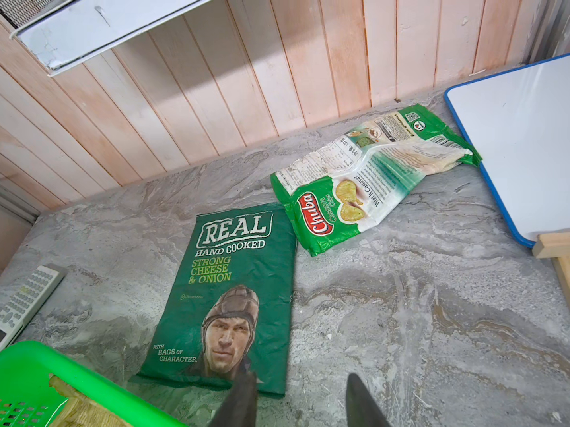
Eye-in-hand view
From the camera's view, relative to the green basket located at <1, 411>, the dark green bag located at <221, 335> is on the right.
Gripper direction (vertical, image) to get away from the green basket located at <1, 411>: up.
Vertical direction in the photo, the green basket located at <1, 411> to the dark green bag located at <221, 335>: up.
